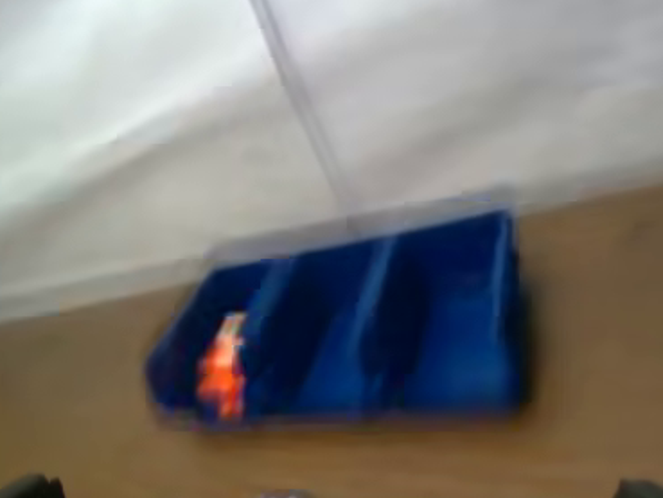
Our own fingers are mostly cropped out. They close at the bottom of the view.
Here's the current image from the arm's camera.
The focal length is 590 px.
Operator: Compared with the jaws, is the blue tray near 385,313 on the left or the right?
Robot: right
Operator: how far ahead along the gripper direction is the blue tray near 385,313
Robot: 29.2 cm
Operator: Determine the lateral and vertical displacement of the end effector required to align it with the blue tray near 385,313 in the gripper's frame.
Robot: right 2.4 cm; down 13.3 cm
